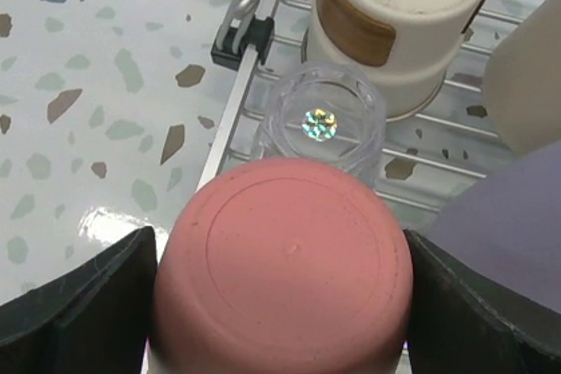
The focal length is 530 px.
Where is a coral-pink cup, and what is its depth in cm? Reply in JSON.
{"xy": [285, 282], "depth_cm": 11.3}
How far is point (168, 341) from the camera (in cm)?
11.7
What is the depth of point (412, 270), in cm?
11.9
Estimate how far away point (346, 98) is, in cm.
19.8
